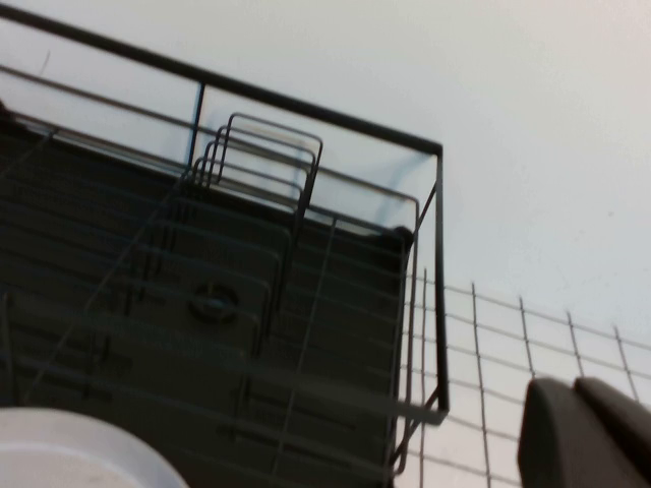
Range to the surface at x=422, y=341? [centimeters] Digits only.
50.4
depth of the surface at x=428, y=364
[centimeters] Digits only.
49.1
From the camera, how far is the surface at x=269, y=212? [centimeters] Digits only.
56.7
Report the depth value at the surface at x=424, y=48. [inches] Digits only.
19.0
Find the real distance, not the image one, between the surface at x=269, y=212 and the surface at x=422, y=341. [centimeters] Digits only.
18.2
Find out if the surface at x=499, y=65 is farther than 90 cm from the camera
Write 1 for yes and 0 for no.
0
